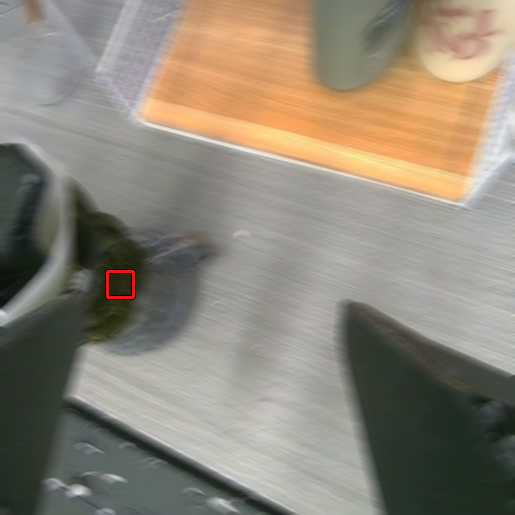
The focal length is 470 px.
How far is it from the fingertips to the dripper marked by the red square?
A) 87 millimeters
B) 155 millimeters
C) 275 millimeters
B) 155 millimeters
